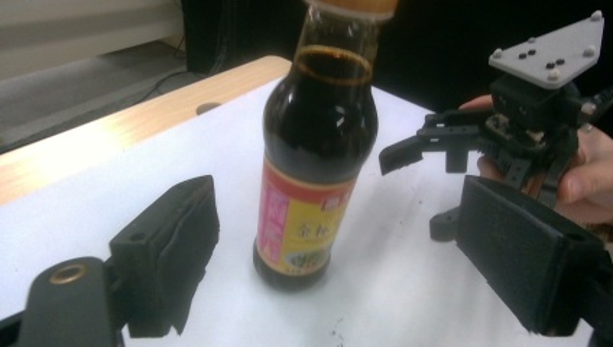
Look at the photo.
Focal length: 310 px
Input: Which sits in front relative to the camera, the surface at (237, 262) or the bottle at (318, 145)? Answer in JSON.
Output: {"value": "bottle at (318, 145)"}
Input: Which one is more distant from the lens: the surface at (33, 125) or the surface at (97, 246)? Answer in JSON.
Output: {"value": "surface at (33, 125)"}
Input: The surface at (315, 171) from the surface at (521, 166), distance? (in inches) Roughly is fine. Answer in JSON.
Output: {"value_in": 6}
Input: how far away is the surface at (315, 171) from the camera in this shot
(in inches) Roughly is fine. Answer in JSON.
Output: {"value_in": 6}
